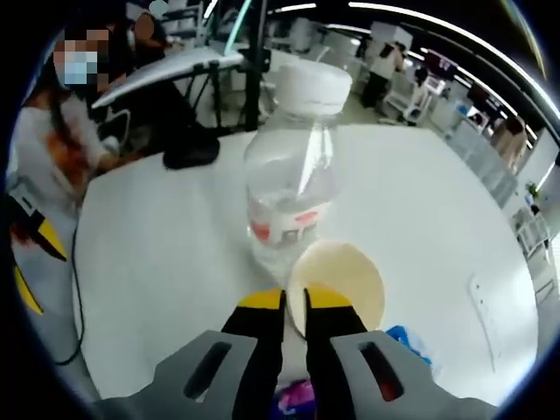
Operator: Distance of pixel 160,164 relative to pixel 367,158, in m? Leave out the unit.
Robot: 0.376
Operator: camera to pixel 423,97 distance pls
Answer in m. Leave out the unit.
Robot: 1.828
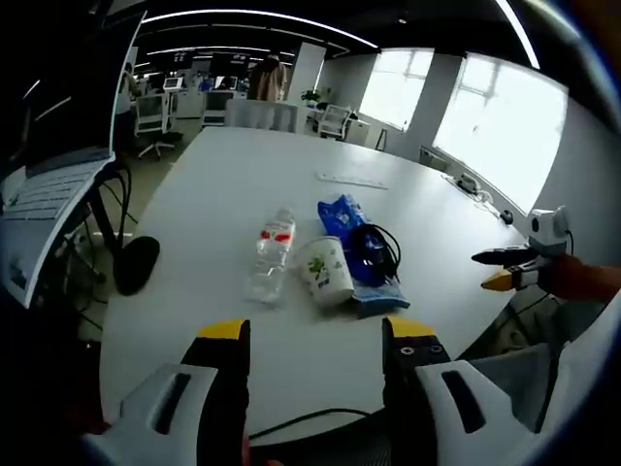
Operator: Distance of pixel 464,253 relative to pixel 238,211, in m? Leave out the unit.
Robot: 0.626
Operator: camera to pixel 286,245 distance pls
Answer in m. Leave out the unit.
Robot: 0.273
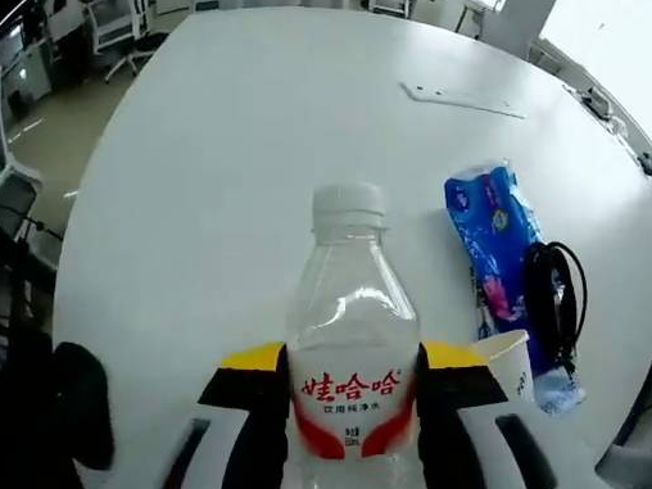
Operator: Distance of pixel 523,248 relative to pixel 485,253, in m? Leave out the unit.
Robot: 0.037
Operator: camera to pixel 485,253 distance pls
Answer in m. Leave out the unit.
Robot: 0.193
